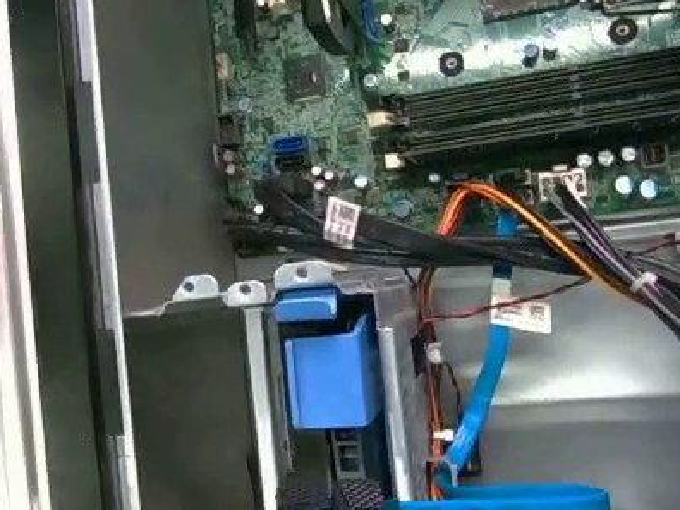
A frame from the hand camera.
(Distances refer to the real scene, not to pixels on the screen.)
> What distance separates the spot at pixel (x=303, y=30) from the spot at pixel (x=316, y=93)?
About 34 mm apart.
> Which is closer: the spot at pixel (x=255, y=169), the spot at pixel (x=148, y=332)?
I'd say the spot at pixel (x=148, y=332).
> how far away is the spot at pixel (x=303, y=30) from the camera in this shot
Looks like 347 mm.
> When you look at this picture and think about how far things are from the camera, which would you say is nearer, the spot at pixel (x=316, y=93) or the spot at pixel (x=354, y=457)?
The spot at pixel (x=354, y=457) is closer.
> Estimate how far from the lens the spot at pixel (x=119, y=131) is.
218 mm or so.
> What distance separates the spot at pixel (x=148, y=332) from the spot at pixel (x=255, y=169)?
~123 mm
